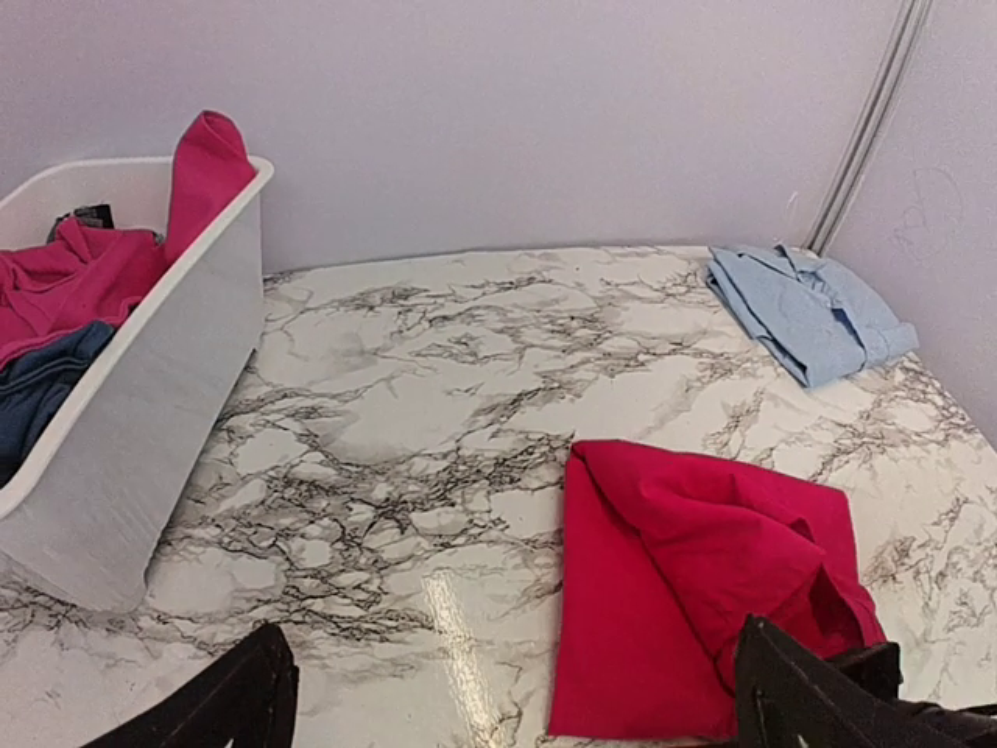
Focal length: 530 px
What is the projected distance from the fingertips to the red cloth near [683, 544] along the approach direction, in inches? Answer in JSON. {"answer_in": 7.7}
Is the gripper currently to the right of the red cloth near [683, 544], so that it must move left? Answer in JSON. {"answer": false}
